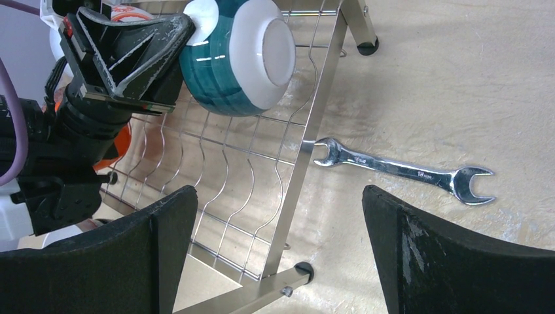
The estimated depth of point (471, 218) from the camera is 0.25m.
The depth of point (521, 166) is 0.24m.
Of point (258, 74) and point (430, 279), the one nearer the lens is point (430, 279).
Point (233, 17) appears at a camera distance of 0.21m.
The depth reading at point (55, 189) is 0.28m.
